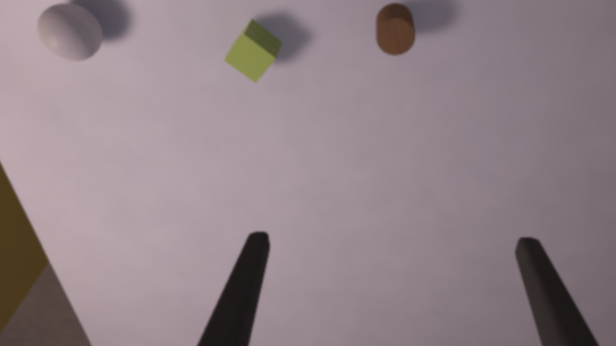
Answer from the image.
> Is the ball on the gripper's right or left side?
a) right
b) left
b
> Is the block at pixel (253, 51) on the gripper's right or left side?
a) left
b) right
a
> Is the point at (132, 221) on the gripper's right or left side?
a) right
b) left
b
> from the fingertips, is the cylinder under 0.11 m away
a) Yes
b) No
b
